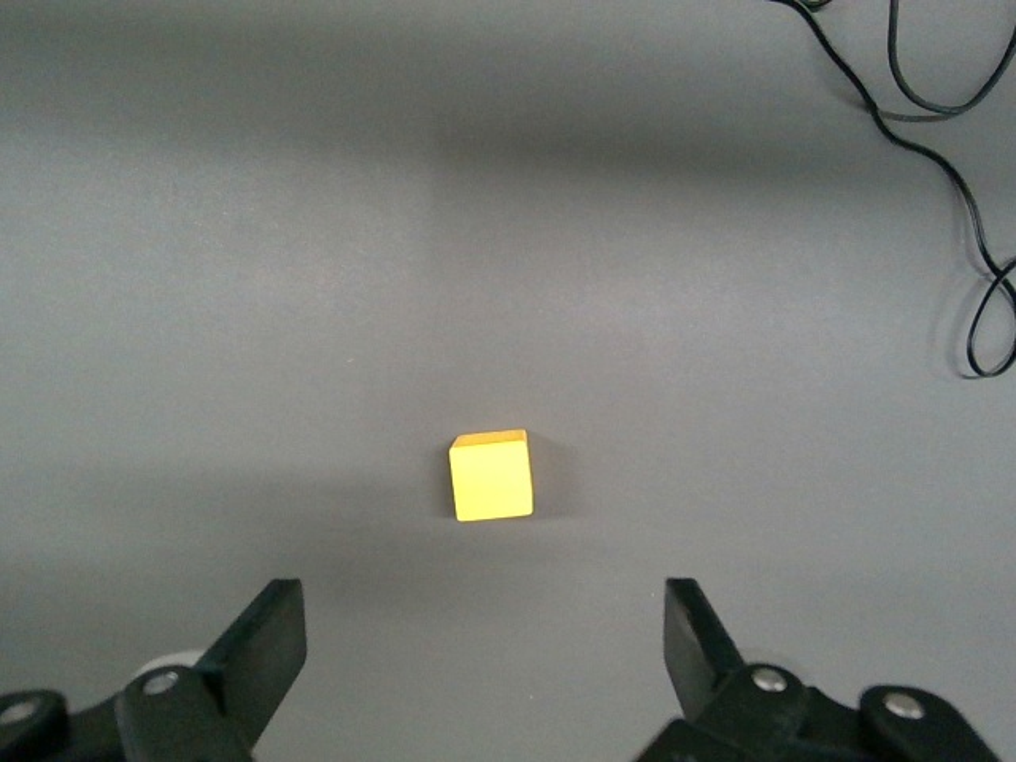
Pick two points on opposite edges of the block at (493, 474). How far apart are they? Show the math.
Physical span: about 4.9 cm
Opposite edges: (453, 479), (529, 471)
Span in the image = sqrt((529 - 453)^2 + (479 - 471)^2) = 76 px
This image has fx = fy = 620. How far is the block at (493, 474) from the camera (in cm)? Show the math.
Depth = focal length * physical span / span in the image = 620 * 4.9 / 76 = 40.0 cm
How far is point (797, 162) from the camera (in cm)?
42.9
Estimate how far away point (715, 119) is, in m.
0.428
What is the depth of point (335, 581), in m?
0.458
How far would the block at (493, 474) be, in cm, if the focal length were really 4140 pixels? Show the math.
Depth = focal length * physical span / span in the image = 4140 * 4.9 / 76 = 266.9 cm
